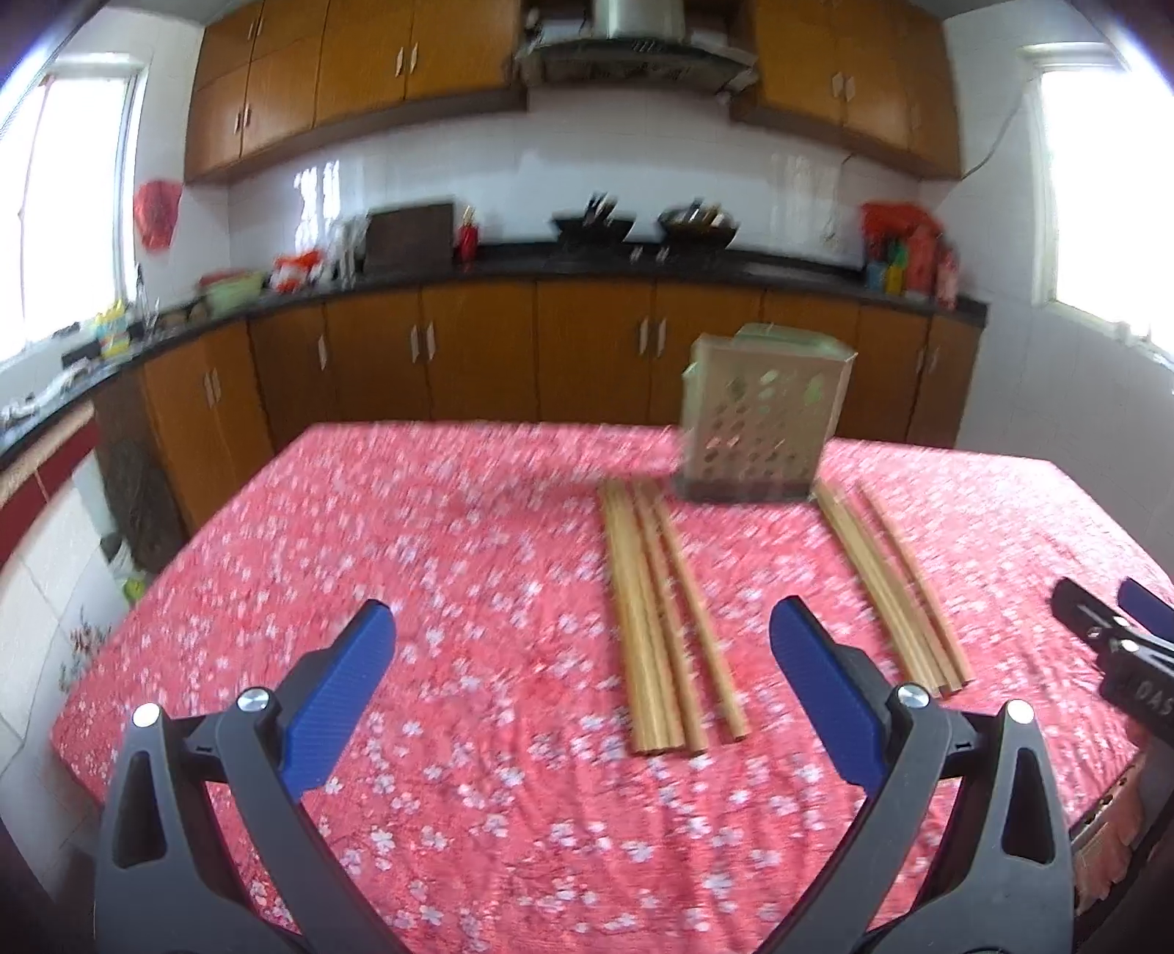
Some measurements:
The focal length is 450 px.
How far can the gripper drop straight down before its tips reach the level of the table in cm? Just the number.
10.0
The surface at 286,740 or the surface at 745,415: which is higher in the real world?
surface at 286,740
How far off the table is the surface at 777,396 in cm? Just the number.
9.3
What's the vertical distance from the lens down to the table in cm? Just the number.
19.4
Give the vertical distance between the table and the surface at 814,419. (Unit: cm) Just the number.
7.5
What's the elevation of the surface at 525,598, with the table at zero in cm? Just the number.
0.0
